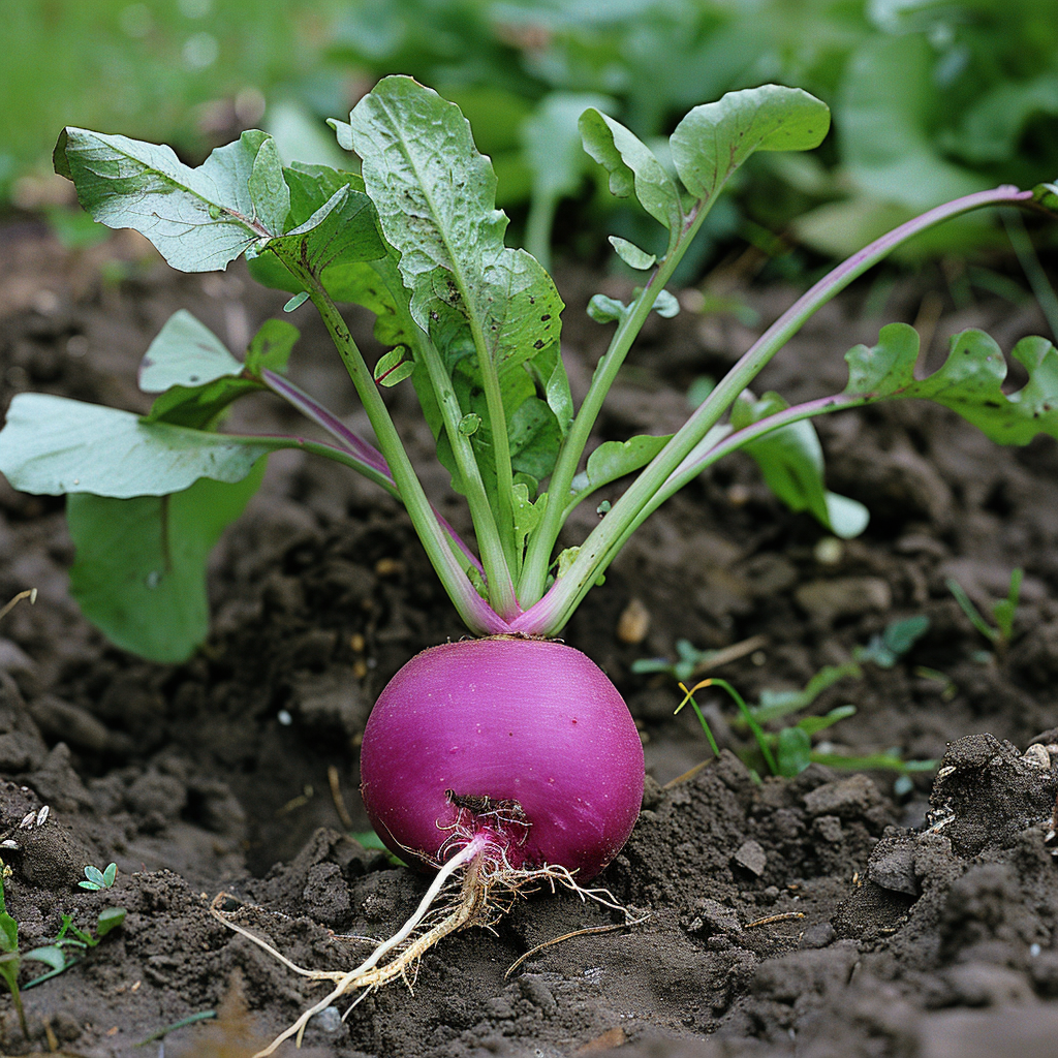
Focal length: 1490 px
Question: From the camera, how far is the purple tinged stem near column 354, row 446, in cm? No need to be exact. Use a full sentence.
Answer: The camera's distance to the purple tinged stem near column 354, row 446 comes out to 46 cm.

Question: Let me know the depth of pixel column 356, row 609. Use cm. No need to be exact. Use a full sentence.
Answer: The camera sees pixel column 356, row 609 at a depth of 51 cm.

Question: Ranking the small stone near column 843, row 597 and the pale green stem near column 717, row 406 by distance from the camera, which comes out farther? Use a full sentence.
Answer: Between the pale green stem near column 717, row 406 and the small stone near column 843, row 597, the one that lies farther from the camera is the small stone.

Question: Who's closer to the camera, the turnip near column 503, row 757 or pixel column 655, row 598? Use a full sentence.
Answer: Between the turnip near column 503, row 757 and pixel column 655, row 598, the one more in the foreground is the turnip near column 503, row 757.

